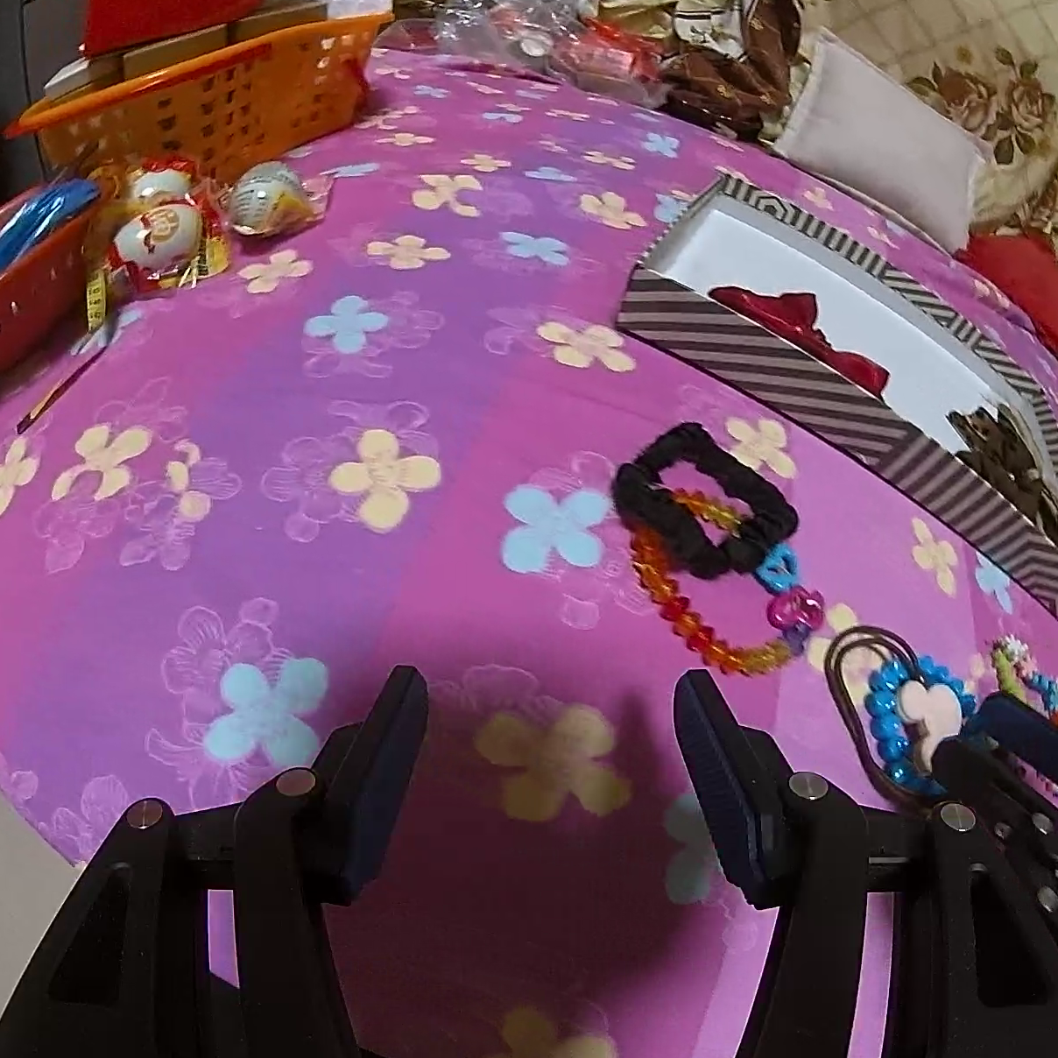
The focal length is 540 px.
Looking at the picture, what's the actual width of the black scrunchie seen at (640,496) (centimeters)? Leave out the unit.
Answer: 5.8
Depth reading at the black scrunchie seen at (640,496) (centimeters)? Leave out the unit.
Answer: 17.8
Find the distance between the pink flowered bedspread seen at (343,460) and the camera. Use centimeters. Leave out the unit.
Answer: 18.0
